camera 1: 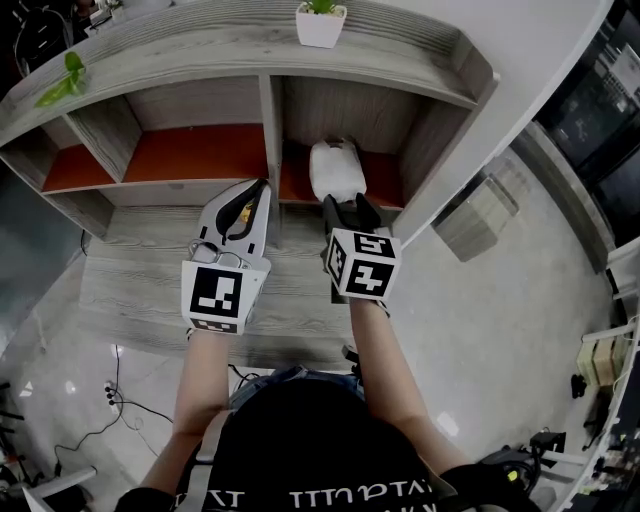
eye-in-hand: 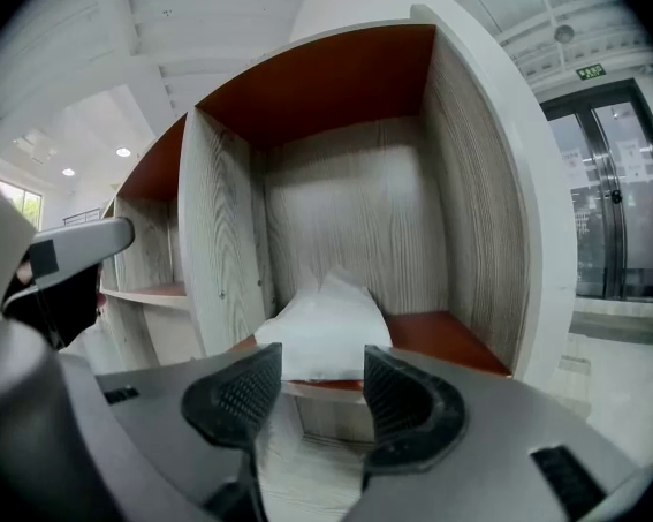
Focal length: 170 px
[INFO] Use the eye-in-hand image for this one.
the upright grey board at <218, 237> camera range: 6.5 inches
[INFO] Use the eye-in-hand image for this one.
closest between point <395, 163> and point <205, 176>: point <205, 176>
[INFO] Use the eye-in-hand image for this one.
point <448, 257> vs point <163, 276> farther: point <163, 276>
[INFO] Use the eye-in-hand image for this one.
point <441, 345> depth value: 5.0 inches
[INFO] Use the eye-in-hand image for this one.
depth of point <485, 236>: 4.2 inches
